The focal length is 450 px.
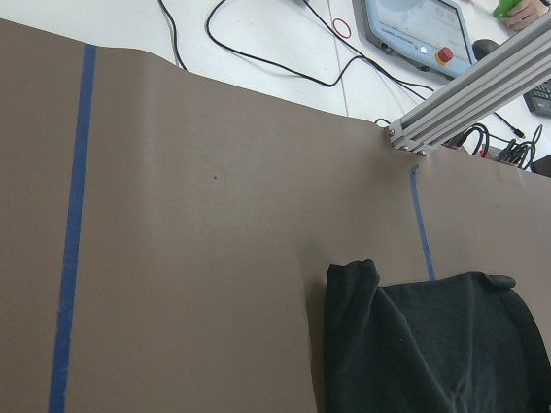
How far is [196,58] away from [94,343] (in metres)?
0.420

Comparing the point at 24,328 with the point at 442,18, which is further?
the point at 442,18

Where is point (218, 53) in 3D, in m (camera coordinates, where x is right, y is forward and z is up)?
(-0.081, 0.642, 0.216)

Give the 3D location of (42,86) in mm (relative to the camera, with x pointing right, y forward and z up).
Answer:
(-194, 377, 100)

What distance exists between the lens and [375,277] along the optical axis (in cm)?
42.0

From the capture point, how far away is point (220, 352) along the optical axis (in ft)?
1.217

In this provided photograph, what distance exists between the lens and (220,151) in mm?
446

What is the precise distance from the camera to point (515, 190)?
71.1cm

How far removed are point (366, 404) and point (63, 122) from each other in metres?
0.362

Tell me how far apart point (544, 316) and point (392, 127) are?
0.345 metres

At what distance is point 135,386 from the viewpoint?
329 mm

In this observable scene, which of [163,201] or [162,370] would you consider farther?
[163,201]

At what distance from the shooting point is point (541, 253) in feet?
2.250

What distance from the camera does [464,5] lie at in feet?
3.740

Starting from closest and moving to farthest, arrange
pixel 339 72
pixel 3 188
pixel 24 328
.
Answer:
pixel 24 328 → pixel 3 188 → pixel 339 72

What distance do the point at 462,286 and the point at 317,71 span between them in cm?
40.3

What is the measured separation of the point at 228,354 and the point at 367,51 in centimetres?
65.2

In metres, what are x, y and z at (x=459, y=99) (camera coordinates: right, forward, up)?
(0.204, 0.502, 0.119)

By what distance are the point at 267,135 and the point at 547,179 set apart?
56.7 centimetres

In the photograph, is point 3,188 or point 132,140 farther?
point 132,140

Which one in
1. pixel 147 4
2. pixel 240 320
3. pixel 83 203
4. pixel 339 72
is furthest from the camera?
pixel 339 72

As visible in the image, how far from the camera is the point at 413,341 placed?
1.395 feet

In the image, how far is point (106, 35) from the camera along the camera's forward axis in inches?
21.98
